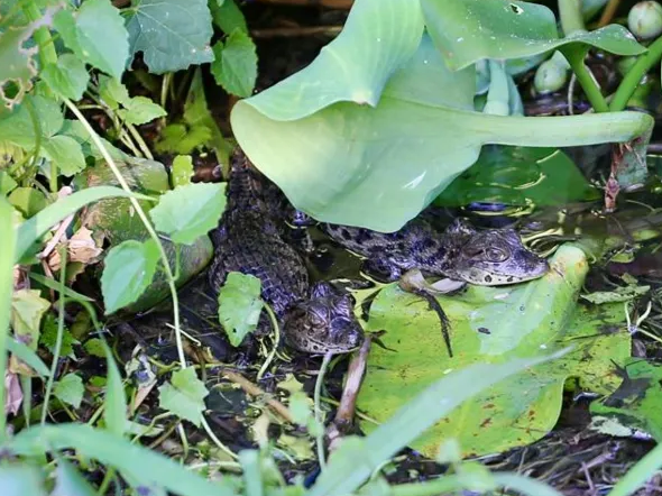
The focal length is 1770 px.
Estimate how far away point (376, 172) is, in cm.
64.6
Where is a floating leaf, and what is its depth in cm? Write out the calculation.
Position in the image: (483, 345)
Edge pixels: (362, 387), (615, 325)
Size in the image = sqrt((615 - 362)^2 + (387 - 325)^2) = 260 px
Actual size: about 9.7 cm
Depth = focal length * actual size / size in the image = 1770 * 9.7 / 260 = 66.0 cm
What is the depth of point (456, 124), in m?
0.65
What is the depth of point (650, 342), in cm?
65.9
